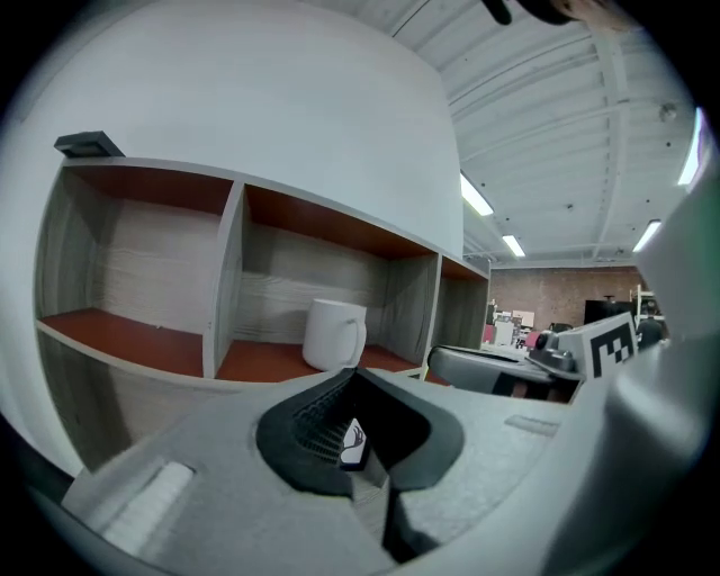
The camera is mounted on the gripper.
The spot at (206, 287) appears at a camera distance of 21.3 cm.
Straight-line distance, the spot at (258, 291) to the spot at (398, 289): 26.9 cm.
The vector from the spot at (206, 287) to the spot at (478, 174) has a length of 278.2 cm.
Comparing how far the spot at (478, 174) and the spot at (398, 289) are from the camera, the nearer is the spot at (398, 289).
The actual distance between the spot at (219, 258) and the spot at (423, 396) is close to 18.5 cm.
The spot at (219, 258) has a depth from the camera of 12.9 cm.
